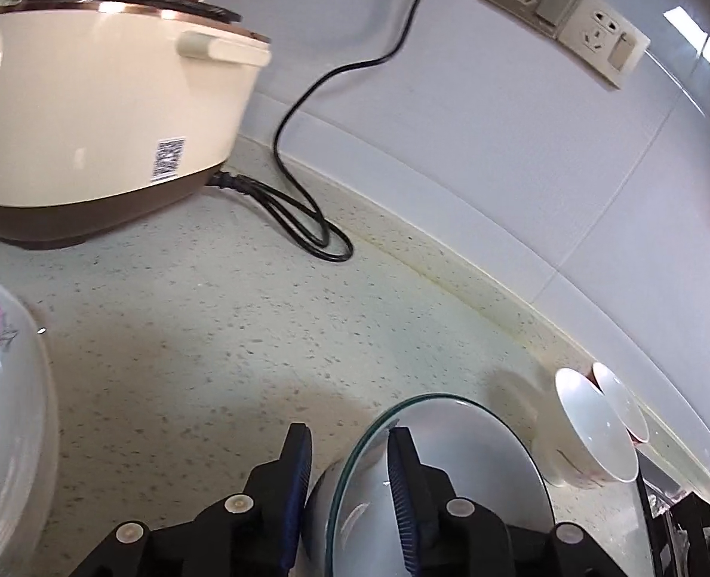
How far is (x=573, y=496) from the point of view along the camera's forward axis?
228 millimetres

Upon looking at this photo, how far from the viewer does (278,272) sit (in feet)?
0.892

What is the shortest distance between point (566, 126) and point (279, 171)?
0.305m

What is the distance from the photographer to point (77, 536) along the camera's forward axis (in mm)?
83

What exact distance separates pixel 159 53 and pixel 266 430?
0.677 ft

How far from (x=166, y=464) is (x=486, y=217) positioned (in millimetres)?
349

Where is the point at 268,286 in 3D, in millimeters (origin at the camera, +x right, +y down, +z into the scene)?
(-61, -2, 255)

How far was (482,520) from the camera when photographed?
0.211ft

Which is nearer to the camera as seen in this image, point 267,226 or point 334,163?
point 267,226

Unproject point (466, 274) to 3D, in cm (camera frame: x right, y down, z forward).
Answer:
(11.8, -1.7, 37.7)

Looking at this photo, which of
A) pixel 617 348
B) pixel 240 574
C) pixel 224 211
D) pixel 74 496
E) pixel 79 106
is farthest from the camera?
pixel 617 348

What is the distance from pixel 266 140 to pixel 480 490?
1.260ft

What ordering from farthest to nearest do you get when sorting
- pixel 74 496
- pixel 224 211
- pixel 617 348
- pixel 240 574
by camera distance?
pixel 617 348 > pixel 224 211 > pixel 74 496 > pixel 240 574

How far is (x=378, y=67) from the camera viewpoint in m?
0.322

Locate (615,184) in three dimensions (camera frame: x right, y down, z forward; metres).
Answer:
(0.271, -0.119, 0.302)

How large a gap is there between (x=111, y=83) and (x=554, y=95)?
361 millimetres

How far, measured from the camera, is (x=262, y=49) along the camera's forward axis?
21.4cm

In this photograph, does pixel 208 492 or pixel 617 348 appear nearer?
pixel 208 492

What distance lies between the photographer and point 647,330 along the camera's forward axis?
348mm

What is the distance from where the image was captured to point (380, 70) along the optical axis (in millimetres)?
324

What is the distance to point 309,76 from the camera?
34.2 cm

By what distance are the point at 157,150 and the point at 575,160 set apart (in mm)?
363

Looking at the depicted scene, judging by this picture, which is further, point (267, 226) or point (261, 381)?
point (267, 226)
